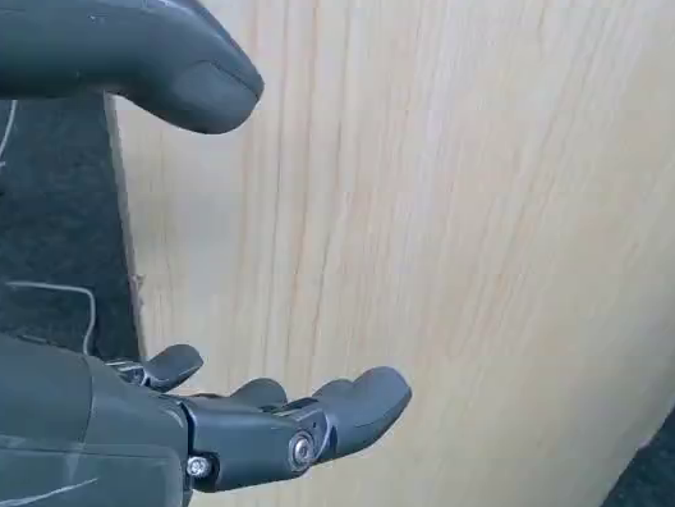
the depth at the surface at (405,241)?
27.5 centimeters.
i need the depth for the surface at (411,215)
26.7 centimeters.
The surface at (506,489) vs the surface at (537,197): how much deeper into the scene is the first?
23.8 centimeters.
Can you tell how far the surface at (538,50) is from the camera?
25.1 centimeters.
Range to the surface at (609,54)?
27.9 centimeters.
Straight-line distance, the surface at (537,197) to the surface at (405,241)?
8.6 centimeters.
